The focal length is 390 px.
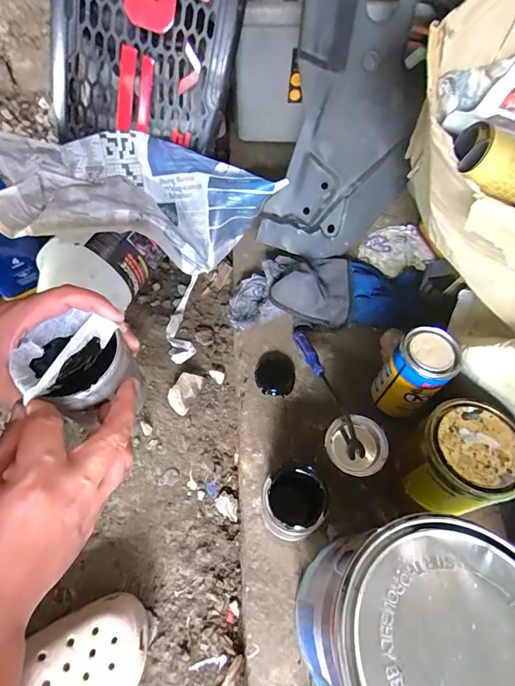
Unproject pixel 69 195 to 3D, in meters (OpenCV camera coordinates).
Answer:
(-0.301, -0.237, 0.621)

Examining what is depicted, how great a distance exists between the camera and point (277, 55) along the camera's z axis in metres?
0.71

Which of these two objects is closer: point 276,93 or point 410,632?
point 410,632

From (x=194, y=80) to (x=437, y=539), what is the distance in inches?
30.11

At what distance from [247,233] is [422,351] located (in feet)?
1.32

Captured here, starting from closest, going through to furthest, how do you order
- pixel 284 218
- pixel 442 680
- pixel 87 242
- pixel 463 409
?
pixel 442 680
pixel 463 409
pixel 87 242
pixel 284 218

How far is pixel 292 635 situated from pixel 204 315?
490 mm

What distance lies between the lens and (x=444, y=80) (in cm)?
37.5

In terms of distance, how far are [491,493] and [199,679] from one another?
0.38 metres

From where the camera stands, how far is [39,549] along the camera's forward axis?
0.22m

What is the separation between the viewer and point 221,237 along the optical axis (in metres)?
0.68

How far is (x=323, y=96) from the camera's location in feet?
2.00

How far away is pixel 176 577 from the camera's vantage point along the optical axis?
1.611ft

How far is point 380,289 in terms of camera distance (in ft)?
2.10

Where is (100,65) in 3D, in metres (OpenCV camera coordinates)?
(-0.270, -0.476, 0.665)

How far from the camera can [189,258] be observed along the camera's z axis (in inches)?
26.74

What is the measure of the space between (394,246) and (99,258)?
516mm

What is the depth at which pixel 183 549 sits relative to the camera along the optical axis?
507 mm

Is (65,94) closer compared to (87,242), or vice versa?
(87,242)

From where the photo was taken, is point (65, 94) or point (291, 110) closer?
point (65, 94)

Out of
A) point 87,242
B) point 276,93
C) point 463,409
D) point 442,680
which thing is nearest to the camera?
point 442,680

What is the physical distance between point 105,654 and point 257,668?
0.525ft

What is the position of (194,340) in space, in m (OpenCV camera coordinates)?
(-0.112, -0.004, 0.683)
